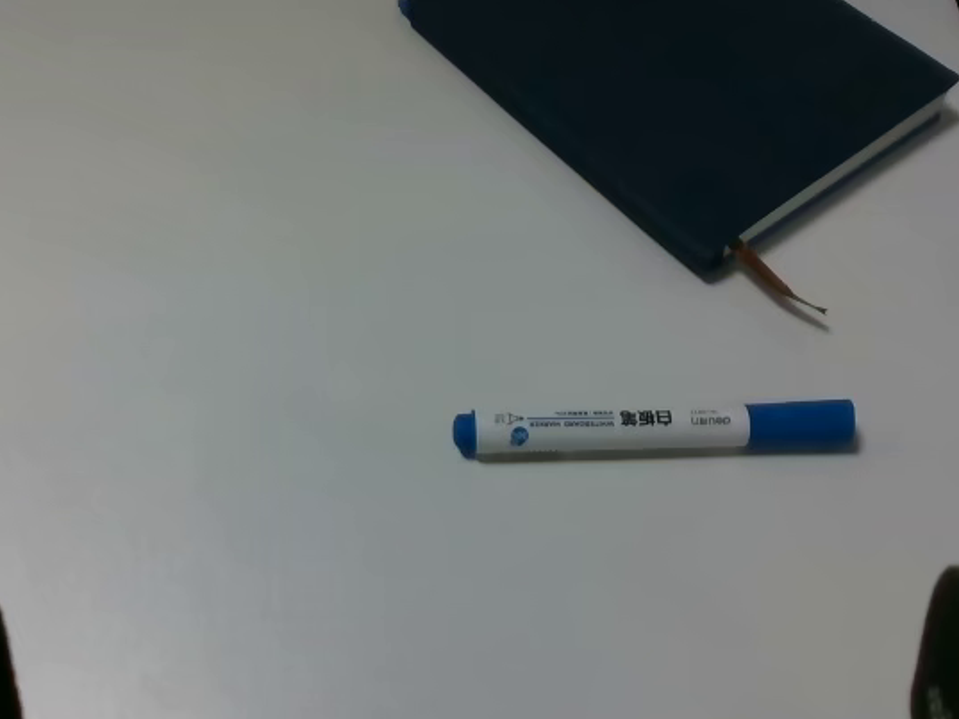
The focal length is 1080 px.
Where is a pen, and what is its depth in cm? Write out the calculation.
Pixel: (793, 427)
Edges: (454, 434), (854, 425)
Size in the image = √((854 − 454)² + (434 − 425)²) = 400 px
True size ≈ 14.2 cm
Distance from the camera = focal length × true size ÷ size in the image = 1080 × 14.2 ÷ 400 = 38.3 cm
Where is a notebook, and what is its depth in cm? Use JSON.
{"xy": [713, 97], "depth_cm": 47.1}
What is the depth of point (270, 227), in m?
0.452
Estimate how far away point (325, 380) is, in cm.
41.0
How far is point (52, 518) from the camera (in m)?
0.378
